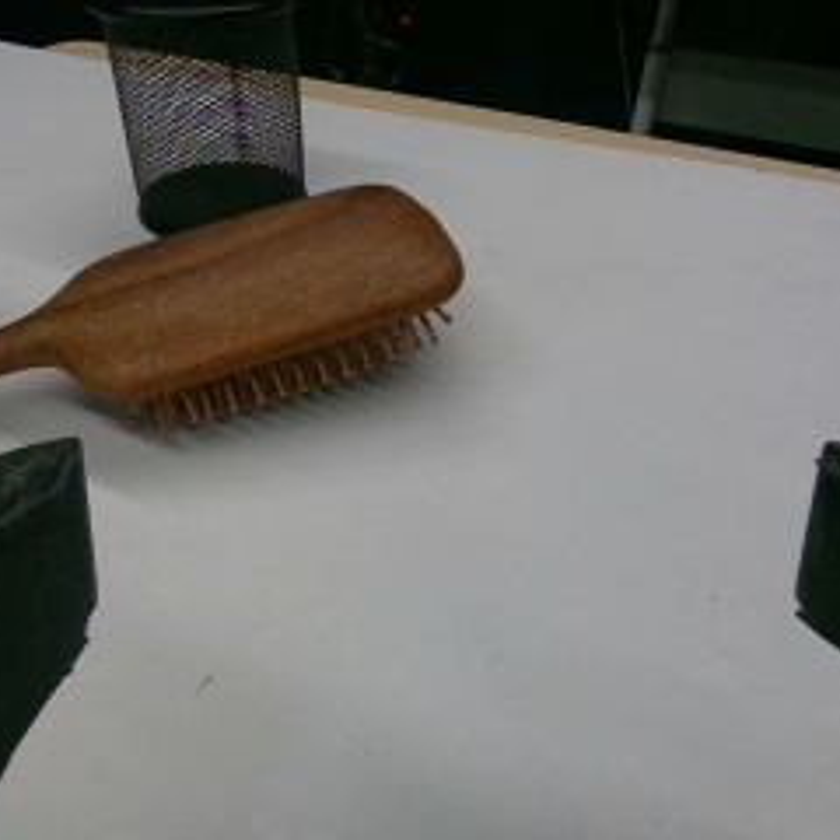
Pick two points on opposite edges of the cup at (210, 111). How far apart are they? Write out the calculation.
Physical span ≈ 7.5 cm
Endpoints: (124, 117), (298, 106)
Span in pixels = √((298 - 124)² + (117 - 106)²) = 174 px
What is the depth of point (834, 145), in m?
1.490
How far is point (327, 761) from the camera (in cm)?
16.6
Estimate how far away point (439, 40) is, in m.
1.964
